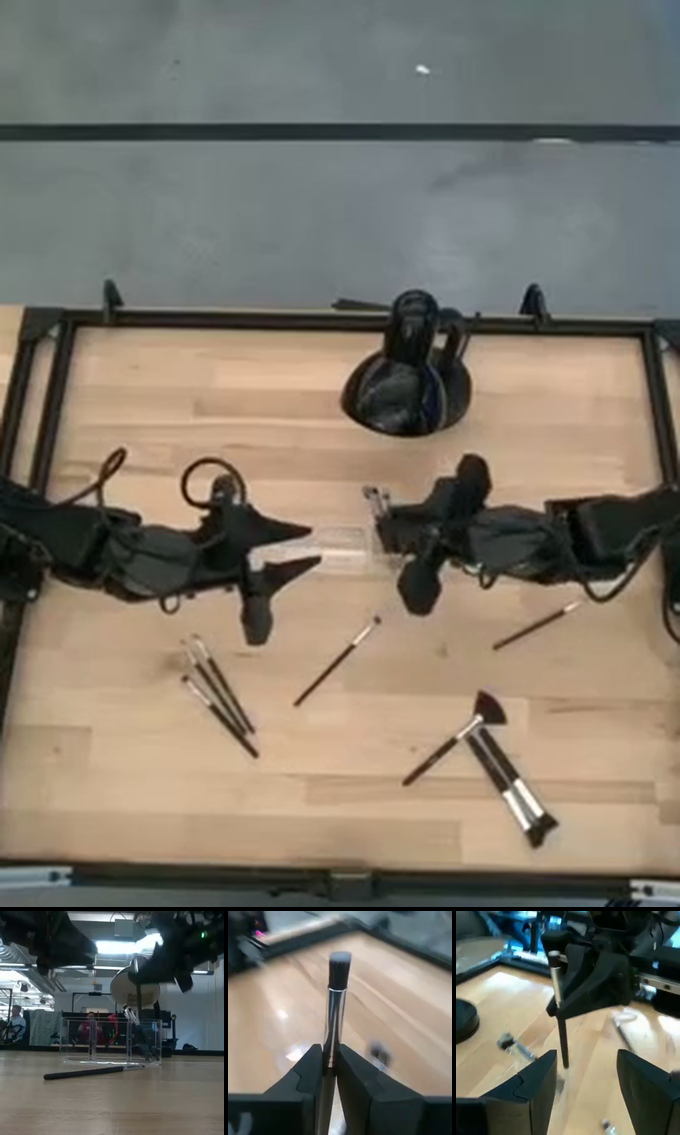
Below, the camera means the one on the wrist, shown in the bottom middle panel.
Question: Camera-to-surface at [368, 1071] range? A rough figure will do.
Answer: 0.08 m

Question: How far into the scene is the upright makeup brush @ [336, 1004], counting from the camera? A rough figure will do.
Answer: 0.08 m

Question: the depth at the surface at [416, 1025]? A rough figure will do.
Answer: 0.33 m

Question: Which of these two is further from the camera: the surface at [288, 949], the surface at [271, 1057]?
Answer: the surface at [288, 949]

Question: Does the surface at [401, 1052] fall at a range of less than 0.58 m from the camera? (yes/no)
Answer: yes

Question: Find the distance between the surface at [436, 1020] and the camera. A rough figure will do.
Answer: 0.34 m

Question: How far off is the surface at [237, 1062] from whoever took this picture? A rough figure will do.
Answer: 0.28 m

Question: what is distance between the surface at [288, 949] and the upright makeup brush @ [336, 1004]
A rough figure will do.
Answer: 0.51 m

